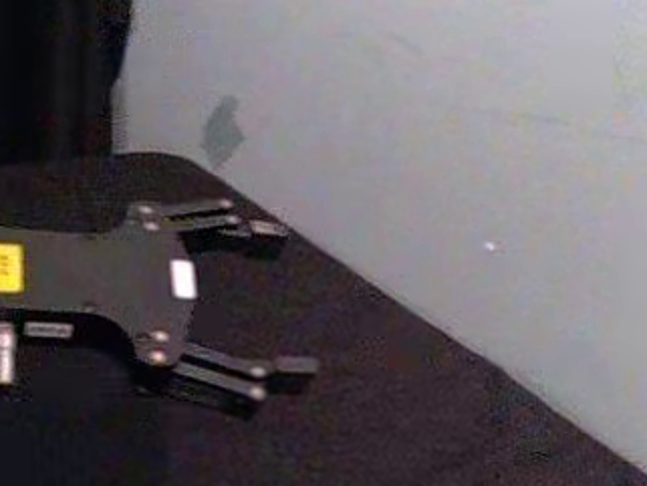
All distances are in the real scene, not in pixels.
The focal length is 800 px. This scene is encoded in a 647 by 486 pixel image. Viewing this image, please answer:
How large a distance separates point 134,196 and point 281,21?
20.3 cm

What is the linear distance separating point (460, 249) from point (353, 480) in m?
0.214

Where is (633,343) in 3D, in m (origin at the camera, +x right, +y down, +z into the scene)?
(0.183, 0.061, 0.492)

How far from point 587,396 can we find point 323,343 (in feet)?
0.568

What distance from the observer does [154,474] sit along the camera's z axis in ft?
1.334

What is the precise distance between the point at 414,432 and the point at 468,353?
110 mm

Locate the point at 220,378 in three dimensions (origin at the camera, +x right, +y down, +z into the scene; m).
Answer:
(-0.041, 0.054, 0.311)

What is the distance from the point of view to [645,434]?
491 mm

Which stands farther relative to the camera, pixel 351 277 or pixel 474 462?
pixel 351 277

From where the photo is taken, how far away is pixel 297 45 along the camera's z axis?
693mm

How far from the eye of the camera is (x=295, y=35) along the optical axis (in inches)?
27.33

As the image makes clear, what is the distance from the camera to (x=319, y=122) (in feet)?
2.243

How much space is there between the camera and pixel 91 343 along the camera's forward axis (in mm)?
318

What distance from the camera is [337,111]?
667 mm

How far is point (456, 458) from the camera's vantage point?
46.3 cm

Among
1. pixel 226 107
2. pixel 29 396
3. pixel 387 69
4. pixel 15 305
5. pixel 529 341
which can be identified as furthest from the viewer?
pixel 226 107

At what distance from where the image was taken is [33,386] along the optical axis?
45.5 centimetres

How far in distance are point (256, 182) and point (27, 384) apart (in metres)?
0.360

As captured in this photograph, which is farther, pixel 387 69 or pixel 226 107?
pixel 226 107

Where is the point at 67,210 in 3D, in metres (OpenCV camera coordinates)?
(-0.225, -0.029, 0.686)

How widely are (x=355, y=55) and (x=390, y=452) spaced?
323mm

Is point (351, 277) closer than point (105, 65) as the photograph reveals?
Yes

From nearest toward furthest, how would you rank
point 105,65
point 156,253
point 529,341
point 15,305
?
1. point 15,305
2. point 156,253
3. point 529,341
4. point 105,65
